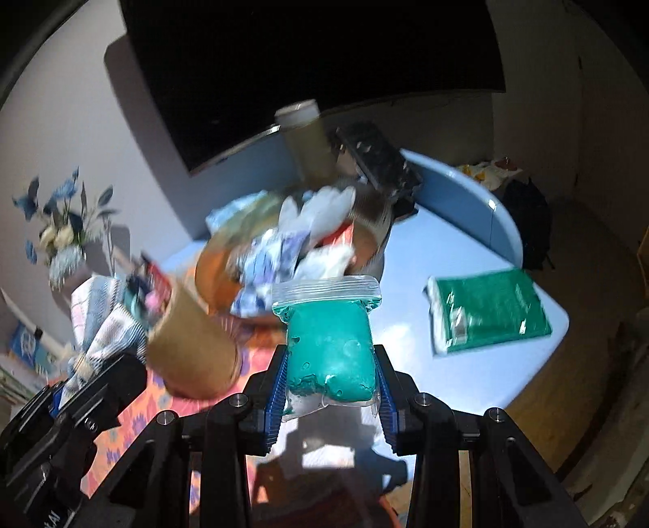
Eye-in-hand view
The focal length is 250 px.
Can you tell if the flat green packet is more than 30cm away from the camera? Yes or no? It may not be in the frame, in which case answer missing.
no
Locate a tan cylindrical cup and estimate the distance from the camera (centimeters). It may not be in the frame, in which case answer missing.
(191, 353), 19.9cm
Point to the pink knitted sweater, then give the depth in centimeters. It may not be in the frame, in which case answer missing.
missing
